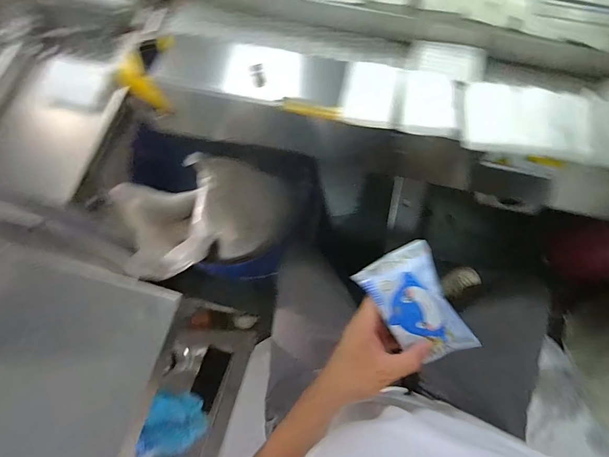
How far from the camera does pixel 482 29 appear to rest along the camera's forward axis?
0.55 meters

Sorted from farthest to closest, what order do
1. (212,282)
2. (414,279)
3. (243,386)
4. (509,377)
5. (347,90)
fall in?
(212,282), (243,386), (509,377), (347,90), (414,279)

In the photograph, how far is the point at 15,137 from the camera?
63.7 cm

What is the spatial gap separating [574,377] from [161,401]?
1.28 metres

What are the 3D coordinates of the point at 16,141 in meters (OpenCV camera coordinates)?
(-0.480, -0.146, 0.640)

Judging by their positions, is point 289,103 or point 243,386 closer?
point 289,103

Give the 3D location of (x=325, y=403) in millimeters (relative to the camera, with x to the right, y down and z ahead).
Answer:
(24, 193, 389)

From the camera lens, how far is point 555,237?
41.41 inches

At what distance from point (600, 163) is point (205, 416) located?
3.272ft

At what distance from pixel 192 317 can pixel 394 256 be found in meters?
0.73

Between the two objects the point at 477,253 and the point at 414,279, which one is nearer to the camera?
the point at 414,279

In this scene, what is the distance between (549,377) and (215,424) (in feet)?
3.65

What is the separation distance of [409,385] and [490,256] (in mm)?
872

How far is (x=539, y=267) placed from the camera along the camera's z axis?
1.14 metres

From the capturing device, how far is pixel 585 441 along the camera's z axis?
108.2 cm

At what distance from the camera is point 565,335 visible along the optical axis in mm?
1112

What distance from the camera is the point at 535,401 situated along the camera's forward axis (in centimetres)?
117.9

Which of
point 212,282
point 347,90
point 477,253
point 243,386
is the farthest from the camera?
point 477,253

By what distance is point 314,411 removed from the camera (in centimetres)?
39.1

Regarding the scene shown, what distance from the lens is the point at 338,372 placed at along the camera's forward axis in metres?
0.39

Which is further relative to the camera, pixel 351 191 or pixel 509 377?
pixel 351 191

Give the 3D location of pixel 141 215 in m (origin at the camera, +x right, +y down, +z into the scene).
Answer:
(-0.408, -0.032, 0.934)

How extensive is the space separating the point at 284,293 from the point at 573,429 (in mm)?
1140
